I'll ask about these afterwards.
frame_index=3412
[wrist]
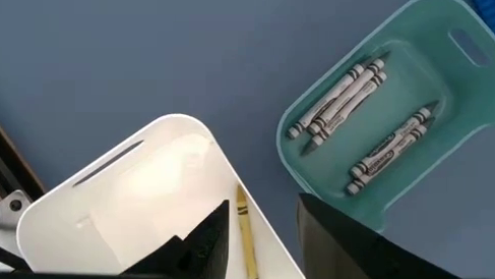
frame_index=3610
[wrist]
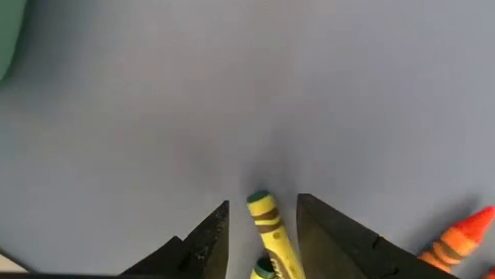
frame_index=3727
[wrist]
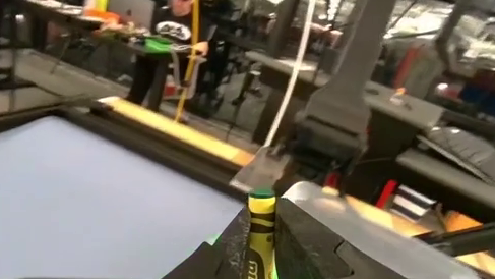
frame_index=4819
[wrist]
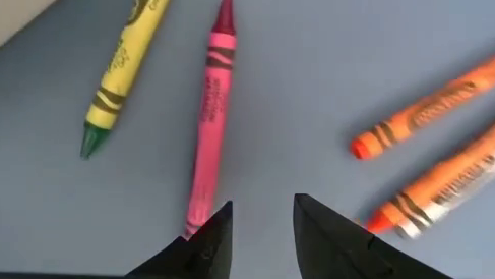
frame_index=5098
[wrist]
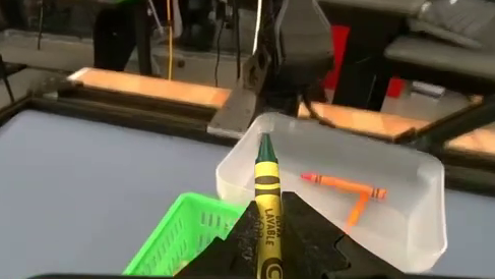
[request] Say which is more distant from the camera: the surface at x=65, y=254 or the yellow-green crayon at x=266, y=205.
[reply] Probably the surface at x=65, y=254.
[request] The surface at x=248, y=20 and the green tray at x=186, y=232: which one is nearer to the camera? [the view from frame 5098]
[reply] The closer one is the green tray at x=186, y=232.
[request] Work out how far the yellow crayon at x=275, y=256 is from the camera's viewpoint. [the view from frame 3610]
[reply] It's roughly 11.4 cm from the lens.
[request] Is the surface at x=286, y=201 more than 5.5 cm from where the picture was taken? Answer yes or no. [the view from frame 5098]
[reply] yes
